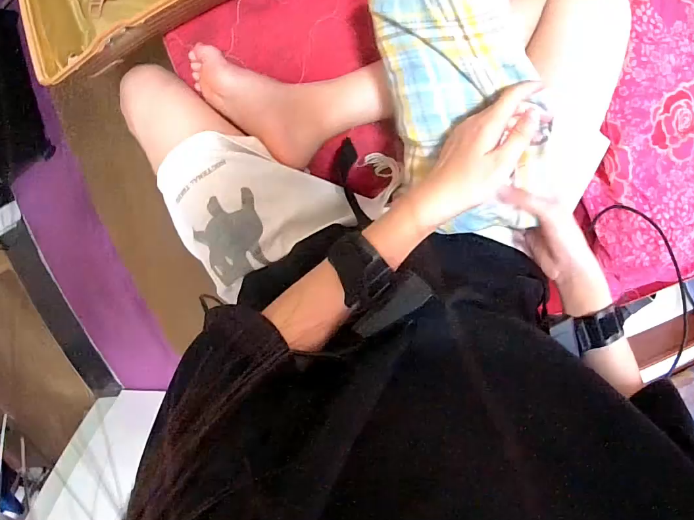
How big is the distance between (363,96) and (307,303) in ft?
0.87

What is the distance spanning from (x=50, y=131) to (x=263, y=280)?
3.244 ft

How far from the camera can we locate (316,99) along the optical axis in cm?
45.8

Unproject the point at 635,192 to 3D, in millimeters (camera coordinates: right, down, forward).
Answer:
(392, -91, 441)

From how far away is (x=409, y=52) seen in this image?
1.105 feet

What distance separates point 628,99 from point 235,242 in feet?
1.73

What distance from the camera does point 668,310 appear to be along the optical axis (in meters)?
1.01

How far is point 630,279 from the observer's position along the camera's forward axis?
20.86 inches

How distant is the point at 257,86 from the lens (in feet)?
1.49

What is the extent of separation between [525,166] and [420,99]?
118 millimetres

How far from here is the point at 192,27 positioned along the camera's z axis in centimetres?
46.1

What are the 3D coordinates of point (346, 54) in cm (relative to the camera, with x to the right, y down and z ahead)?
(-0.3, -26.3, 47.1)

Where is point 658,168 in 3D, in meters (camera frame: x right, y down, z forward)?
(0.416, -0.121, 0.412)

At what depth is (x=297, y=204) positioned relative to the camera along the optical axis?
47.1cm

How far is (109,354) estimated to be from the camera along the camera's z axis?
1260 mm

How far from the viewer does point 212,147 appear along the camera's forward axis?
450mm

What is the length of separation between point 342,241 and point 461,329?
207 millimetres

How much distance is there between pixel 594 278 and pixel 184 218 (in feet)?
1.55
